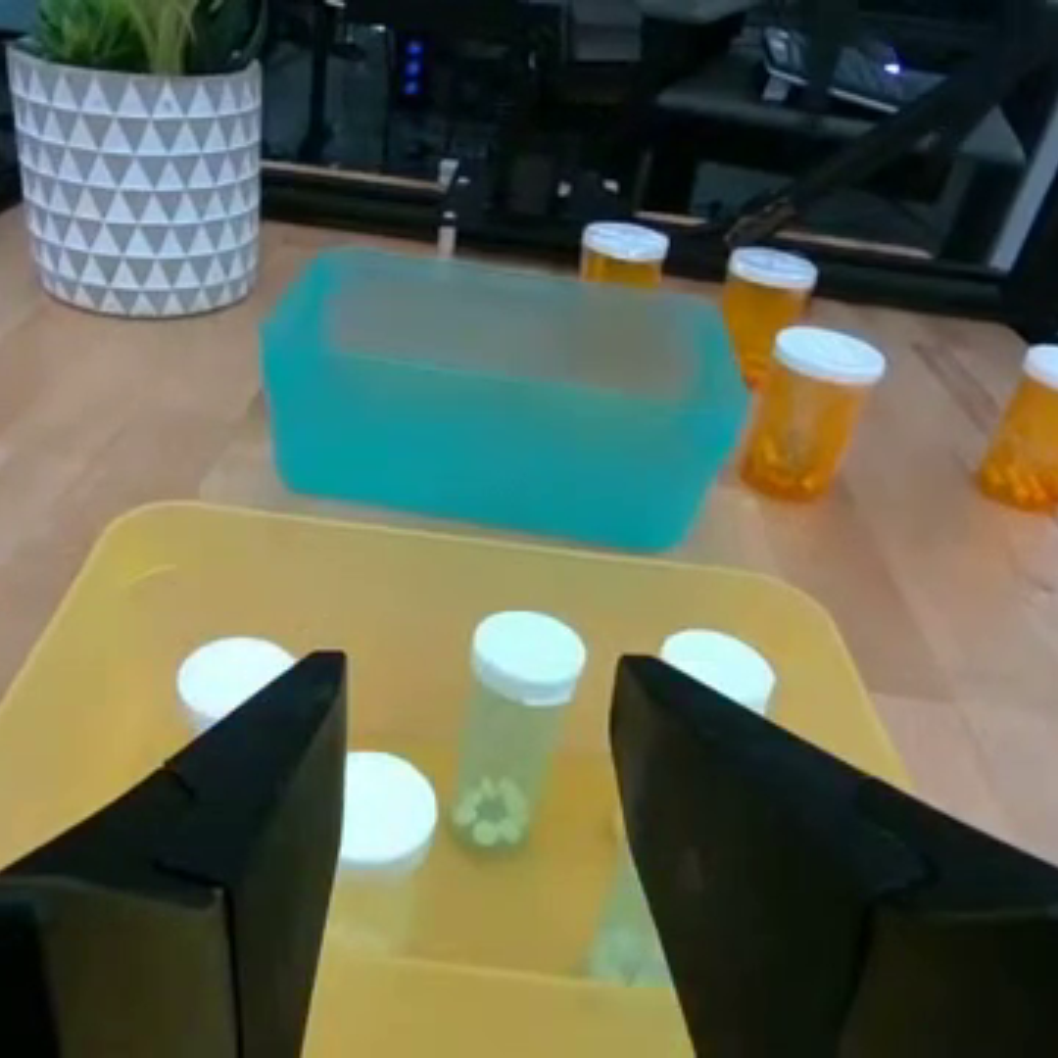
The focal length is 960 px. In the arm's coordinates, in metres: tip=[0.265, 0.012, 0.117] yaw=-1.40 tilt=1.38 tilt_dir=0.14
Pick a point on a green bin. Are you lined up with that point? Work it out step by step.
Green bin: pixel (506, 398)
Spot straight below the gripper: below the picture
Offset right in the picture ≈ 0.038 m
Offset up in the picture ≈ 0.243 m
Picture right, in the arm's axes = (cos(yaw), sin(yaw)) = (cos(-1.40), sin(-1.40)) = (0.170, -0.985)
Picture up, in the arm's axes = (-sin(yaw), cos(yaw)) = (0.985, 0.170)
Move = offset right × picture right + offset up × picture up = 0.038 × (0.170, -0.985) + 0.243 × (0.985, 0.170) = (0.246, 0.004) m
Target = tip + move = (0.265, 0.012) + (0.246, 0.004) = (0.511, 0.016) m
Distance to move = √(0.246² + 0.004²) = 0.246 m
Lined up (within 0.02 m)? 0.246 ≥ 0.02, so no
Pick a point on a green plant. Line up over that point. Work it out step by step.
Green plant: pixel (148, 177)
Spot straight below the gripper: below the picture
Offset right in the picture ≈ -0.134 m
Offset up in the picture ≈ 0.428 m
Picture right, in the arm's axes = (cos(yaw), sin(yaw)) = (cos(-1.40), sin(-1.40)) = (0.170, -0.985)
Picture up, in the arm's axes = (-sin(yaw), cos(yaw)) = (0.985, 0.170)
Move = offset right × picture right + offset up × picture up = -0.134 × (0.170, -0.985) + 0.428 × (0.985, 0.170) = (0.399, 0.205) m
Target = tip + move = (0.265, 0.012) + (0.399, 0.205) = (0.664, 0.217) m
Distance to move = √(0.399² + 0.205²) = 0.449 m
Lined up before moving (within 0.02 m)? 0.449 ≥ 0.02, so no
